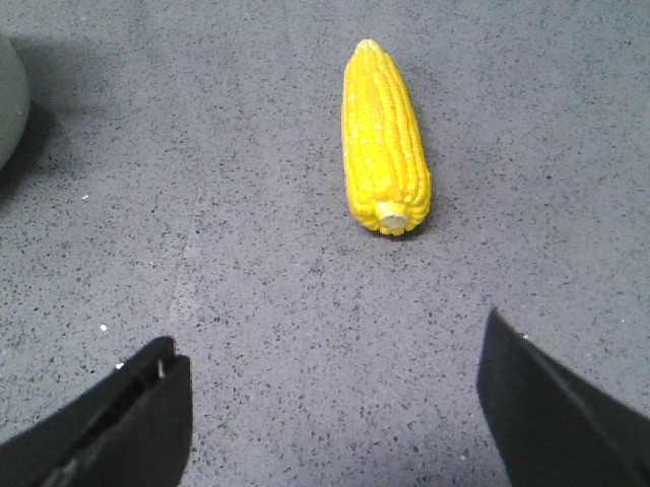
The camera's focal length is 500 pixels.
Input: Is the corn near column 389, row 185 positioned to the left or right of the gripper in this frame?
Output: Looks like right.
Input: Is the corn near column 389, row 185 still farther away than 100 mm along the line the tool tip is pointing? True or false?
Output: True
